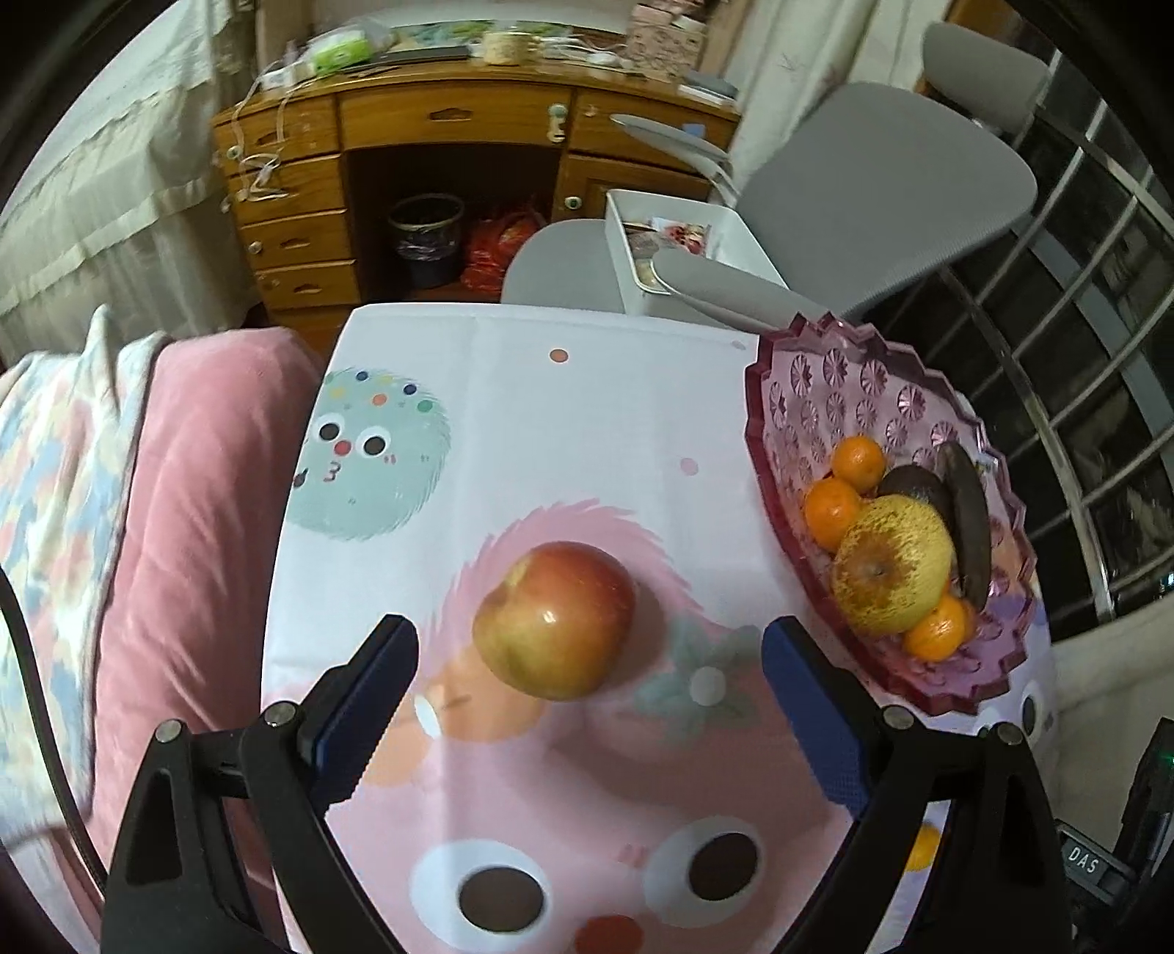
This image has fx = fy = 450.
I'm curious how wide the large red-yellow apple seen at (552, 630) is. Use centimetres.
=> Roughly 5.4 centimetres.
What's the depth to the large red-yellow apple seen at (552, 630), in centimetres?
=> The depth is 15.9 centimetres.
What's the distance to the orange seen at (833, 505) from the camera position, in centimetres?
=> Somewhere near 23.4 centimetres.
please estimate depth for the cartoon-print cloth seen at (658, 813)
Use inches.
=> 7.1 inches from the camera.
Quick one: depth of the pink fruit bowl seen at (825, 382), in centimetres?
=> It's 28.6 centimetres away.
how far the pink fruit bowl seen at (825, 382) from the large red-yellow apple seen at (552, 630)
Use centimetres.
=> approx 26.0 centimetres
